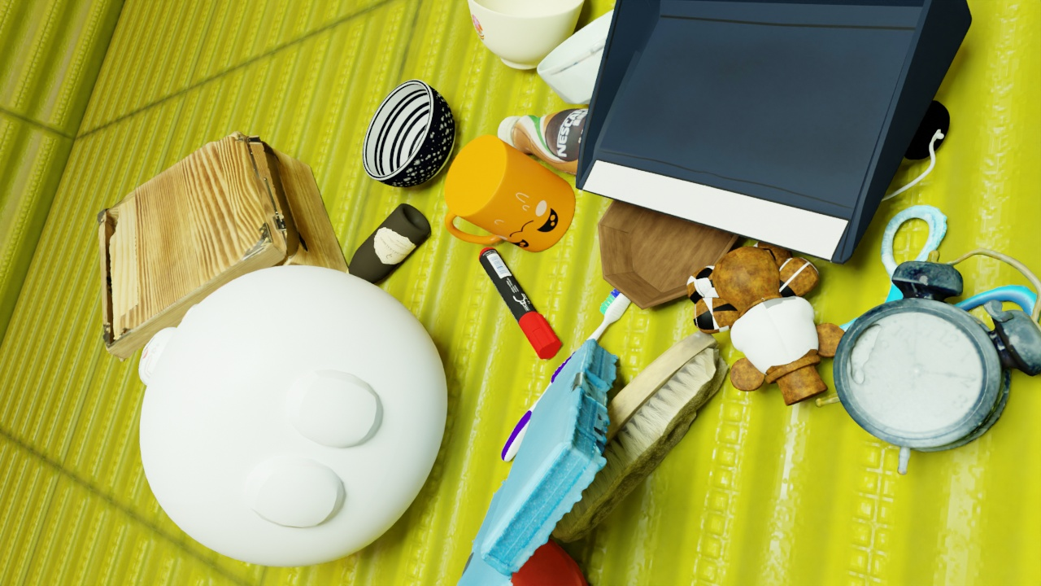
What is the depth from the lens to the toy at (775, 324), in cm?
49.4
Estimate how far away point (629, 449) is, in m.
0.524
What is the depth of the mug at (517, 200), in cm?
69.6
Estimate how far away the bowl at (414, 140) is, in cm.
84.7
